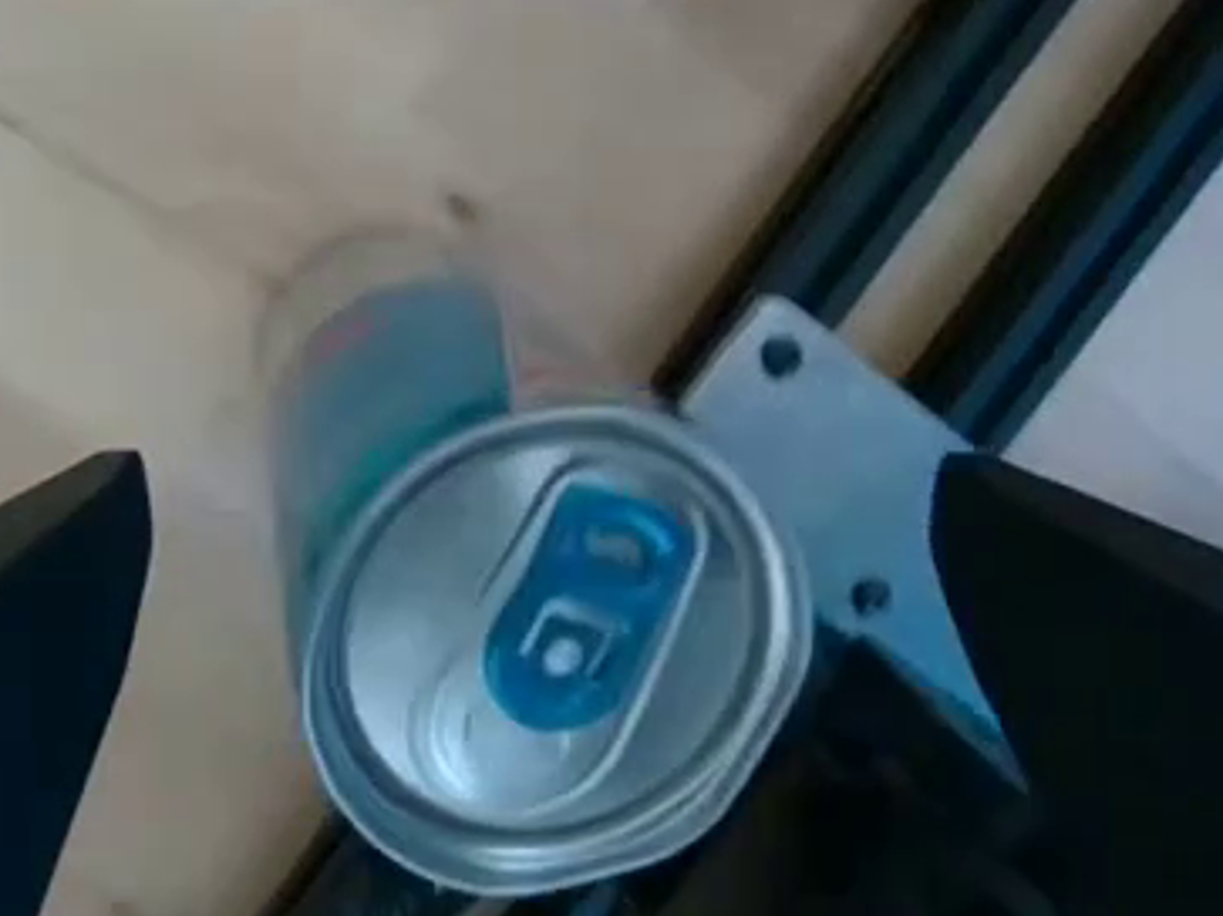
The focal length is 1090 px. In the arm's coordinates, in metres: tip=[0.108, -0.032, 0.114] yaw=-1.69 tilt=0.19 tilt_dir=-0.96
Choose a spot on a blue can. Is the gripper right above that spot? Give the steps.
Blue can: at (530, 601)
Where the gripper would land: (528, 446)
Offset right in the image ≈ 0.000 m
Offset up in the image ≈ -0.019 m
Image right, in the arm's axes = (cos(yaw), sin(yaw)) = (cos(-1.69), sin(-1.69)) = (-0.119, -0.993)
Image up, in the arm's axes = (-sin(yaw), cos(yaw)) = (0.993, -0.119)
Move = offset right · image right + offset up · image up = 0.000 · (-0.119, -0.993) + (-0.019) · (0.993, -0.119) = (-0.019, 0.002) m
New position = tip + move = (0.108, -0.032) + (-0.019, 0.002) = (0.089, -0.030) m
Distance to move = √((-0.019)² + 0.002²) = 0.019 m
Lined up (within 0.02 m)? 0.019 < 0.02, so yes
